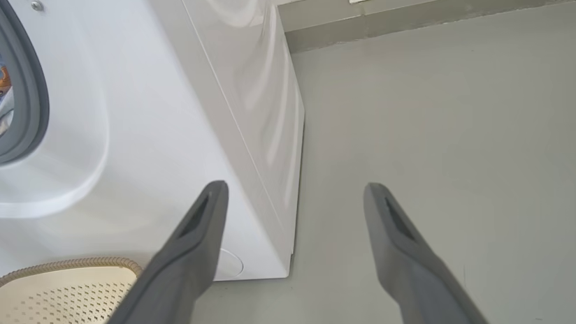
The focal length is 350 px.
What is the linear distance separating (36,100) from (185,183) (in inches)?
6.25

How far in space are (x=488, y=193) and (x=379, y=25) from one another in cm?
54.8

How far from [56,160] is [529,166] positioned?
0.631 meters

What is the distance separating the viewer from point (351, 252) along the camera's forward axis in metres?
0.493

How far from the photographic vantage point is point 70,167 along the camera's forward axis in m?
0.371

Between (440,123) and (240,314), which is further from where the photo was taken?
(440,123)

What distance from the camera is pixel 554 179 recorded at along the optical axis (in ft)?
1.590

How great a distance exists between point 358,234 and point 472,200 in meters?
0.171

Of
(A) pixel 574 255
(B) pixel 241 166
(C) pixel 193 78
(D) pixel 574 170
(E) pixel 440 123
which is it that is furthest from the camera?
(E) pixel 440 123

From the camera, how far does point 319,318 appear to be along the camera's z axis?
44.3cm

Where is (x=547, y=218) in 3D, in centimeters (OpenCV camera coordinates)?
(33.9, 7.4, 45.0)

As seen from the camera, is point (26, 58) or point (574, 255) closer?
point (26, 58)

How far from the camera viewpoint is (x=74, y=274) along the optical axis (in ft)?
1.513

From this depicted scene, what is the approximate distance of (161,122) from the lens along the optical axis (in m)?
0.292

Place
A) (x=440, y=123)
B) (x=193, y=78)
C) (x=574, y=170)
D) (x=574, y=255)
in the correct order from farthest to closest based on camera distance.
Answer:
(x=440, y=123) > (x=574, y=170) > (x=574, y=255) > (x=193, y=78)

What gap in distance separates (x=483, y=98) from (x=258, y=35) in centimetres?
45.5

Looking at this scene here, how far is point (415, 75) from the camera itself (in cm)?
74.6

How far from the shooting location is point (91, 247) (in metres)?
0.455

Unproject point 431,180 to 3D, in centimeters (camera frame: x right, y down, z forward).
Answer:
(22.5, 2.9, 54.3)

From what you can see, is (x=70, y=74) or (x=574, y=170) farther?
(x=574, y=170)

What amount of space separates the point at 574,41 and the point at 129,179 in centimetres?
87.6

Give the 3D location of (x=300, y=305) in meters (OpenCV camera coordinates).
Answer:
(0.016, 0.186, 0.460)

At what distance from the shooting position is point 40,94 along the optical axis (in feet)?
1.008
